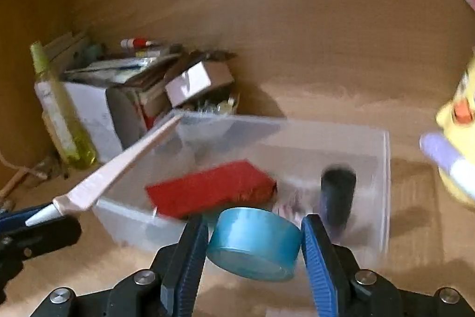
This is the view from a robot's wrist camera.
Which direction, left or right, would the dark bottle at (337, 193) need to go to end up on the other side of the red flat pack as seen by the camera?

Left.

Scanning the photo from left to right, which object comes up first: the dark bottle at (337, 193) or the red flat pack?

The red flat pack.

